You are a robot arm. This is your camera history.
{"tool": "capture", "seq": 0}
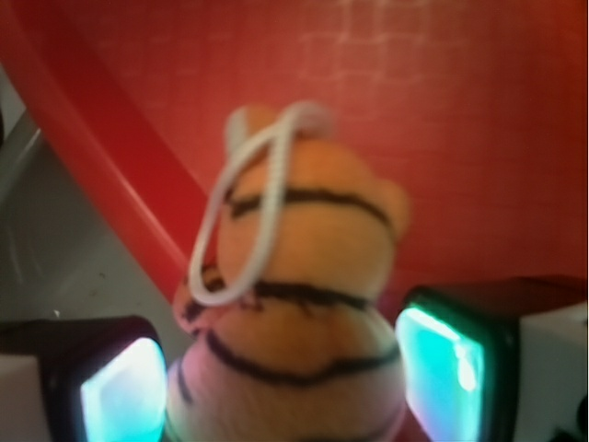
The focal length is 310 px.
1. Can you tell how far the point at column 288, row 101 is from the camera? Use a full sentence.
The point at column 288, row 101 is at a depth of 80 millimeters.
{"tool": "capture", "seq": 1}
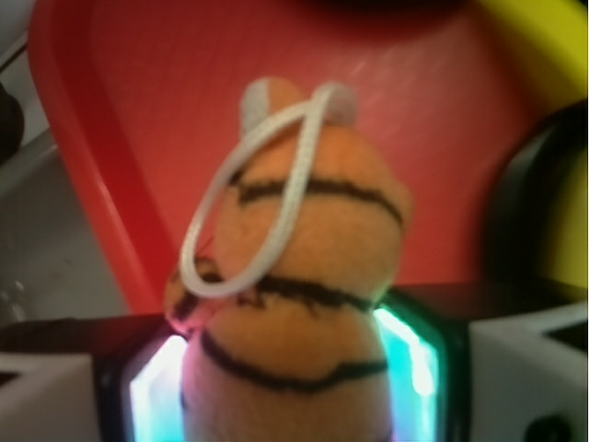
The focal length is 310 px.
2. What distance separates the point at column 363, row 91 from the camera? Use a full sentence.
Measured from the camera, the point at column 363, row 91 is 107 millimeters away.
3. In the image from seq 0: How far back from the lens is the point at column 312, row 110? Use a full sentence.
Measured from the camera, the point at column 312, row 110 is 79 millimeters away.
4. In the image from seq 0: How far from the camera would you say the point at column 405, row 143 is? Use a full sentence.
From the lens, the point at column 405, row 143 is about 76 millimeters away.
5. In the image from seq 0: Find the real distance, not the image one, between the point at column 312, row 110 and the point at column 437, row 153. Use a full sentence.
The estimated distance from the point at column 437, row 153 to the point at column 312, row 110 is 34 millimeters.
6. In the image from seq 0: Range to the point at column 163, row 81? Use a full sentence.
The distance from the camera to the point at column 163, row 81 is 87 millimeters.
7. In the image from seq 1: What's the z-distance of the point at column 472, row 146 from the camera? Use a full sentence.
The point at column 472, row 146 has a depth from the camera of 102 millimeters.
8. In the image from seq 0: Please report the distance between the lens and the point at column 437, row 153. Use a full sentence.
The point at column 437, row 153 sits 75 millimeters from the camera.
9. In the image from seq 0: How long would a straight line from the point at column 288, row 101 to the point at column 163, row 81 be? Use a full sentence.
The vector from the point at column 288, row 101 to the point at column 163, row 81 has a length of 38 millimeters.
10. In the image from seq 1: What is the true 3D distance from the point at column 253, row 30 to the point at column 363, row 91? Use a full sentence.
As the crow flies, the point at column 253, row 30 to the point at column 363, row 91 is 48 millimeters.
